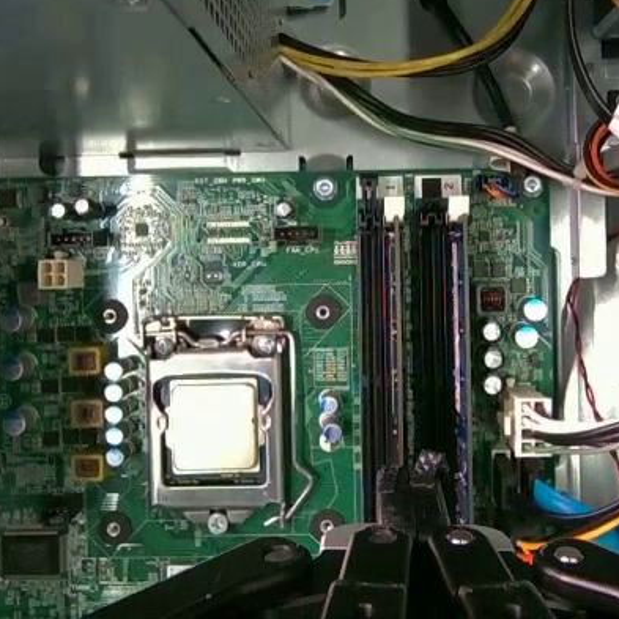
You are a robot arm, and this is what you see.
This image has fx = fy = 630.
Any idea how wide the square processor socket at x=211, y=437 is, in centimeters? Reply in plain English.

The square processor socket at x=211, y=437 is roughly 3.2 centimeters across.

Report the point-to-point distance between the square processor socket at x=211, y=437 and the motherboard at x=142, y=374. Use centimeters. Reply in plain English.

The square processor socket at x=211, y=437 and the motherboard at x=142, y=374 are 3.3 centimeters apart.

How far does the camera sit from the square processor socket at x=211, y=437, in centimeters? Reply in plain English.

The depth of the square processor socket at x=211, y=437 is 21.4 centimeters.

